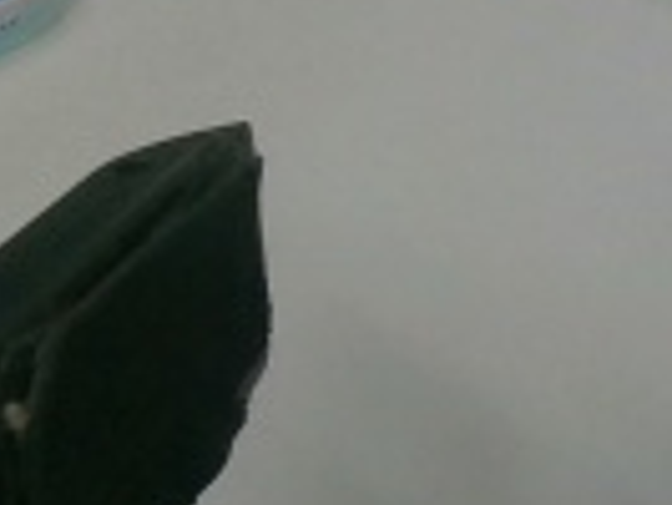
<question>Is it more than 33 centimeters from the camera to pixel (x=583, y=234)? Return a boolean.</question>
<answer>false</answer>
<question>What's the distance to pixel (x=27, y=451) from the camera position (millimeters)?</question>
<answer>68 millimeters</answer>
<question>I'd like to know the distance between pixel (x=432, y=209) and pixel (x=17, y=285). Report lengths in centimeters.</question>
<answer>12.9 centimeters</answer>
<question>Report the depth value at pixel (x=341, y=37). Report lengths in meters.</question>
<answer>0.228 meters</answer>
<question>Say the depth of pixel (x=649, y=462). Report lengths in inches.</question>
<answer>6.4 inches</answer>
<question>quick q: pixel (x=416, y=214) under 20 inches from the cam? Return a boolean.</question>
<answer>true</answer>
